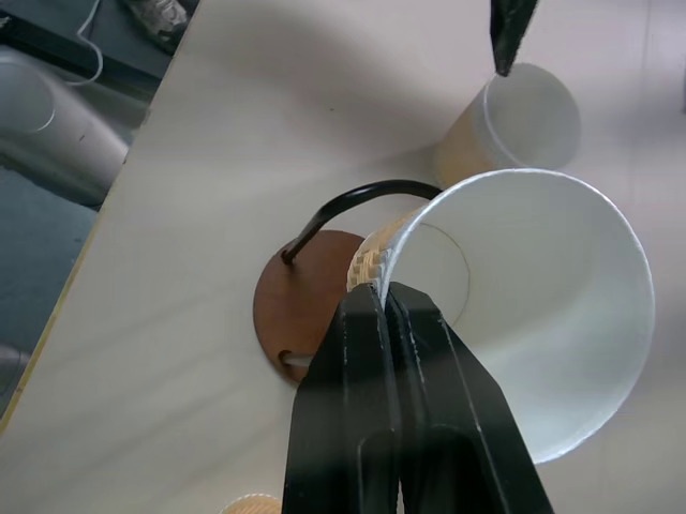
<question>Give the depth of the surface at <611, 233> relative to the camera.</question>
<answer>Around 3.7 inches</answer>
<question>Estimate the camera's range to the surface at <294, 350>.</question>
<answer>Around 10.7 inches</answer>
<question>Find the depth of the surface at <607, 388>.</question>
<answer>Around 4.0 inches</answer>
<question>Check if the surface at <287, 181> is closer to camera than the surface at <103, 27>. Return a boolean.</question>
<answer>True</answer>
<question>what is distance of the surface at <271, 321> to the camera</question>
<answer>Around 10.6 inches</answer>
<question>Between the surface at <287, 181> and the surface at <607, 388>, what's the distance?</question>
<answer>Around 9.3 inches</answer>
<question>How long would a straight line from the surface at <271, 321> to the surface at <294, 350> be?</question>
<answer>Around 0.9 inches</answer>
<question>Tell me how far into the scene the surface at <323, 363> sits, measured from the camera.</question>
<answer>Around 2.7 inches</answer>
